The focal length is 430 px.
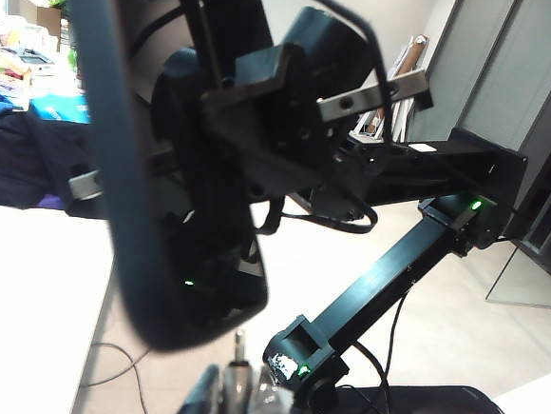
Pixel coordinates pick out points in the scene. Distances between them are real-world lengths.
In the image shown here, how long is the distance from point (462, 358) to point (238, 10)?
2307mm

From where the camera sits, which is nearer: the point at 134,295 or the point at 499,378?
the point at 134,295

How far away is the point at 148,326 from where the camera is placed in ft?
0.253

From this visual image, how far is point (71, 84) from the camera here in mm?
1448

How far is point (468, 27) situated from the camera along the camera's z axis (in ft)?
14.709

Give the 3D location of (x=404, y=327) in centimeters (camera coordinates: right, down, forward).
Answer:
(66.6, 62.5, 222.7)

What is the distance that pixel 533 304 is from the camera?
9.504 feet

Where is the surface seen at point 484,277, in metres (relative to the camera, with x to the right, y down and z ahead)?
(1.483, 0.498, 3.052)

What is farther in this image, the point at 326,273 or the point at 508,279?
the point at 508,279

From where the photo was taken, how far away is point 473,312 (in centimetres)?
257.1

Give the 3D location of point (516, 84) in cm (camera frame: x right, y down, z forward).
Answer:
(214.1, -109.0, 384.6)

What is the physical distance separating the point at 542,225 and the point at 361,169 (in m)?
3.073

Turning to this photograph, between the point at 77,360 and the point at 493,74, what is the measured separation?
449.6cm

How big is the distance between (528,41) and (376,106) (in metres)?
4.377

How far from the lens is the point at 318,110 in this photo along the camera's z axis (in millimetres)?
195

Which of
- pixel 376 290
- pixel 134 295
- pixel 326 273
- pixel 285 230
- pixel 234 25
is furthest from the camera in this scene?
pixel 285 230

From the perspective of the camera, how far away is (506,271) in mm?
3233

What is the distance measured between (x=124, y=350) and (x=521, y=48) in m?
4.029

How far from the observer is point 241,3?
0.703ft

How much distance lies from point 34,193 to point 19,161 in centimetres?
7.0

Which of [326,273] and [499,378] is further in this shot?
[326,273]

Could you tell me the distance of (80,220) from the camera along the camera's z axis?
31.73 inches

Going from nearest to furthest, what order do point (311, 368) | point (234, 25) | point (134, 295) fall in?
1. point (134, 295)
2. point (234, 25)
3. point (311, 368)
